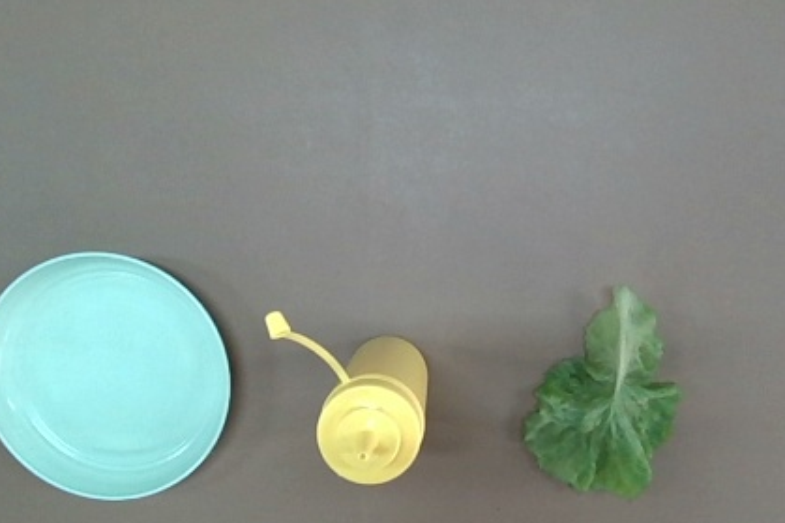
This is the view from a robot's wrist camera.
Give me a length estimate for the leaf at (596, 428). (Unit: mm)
155 millimetres.
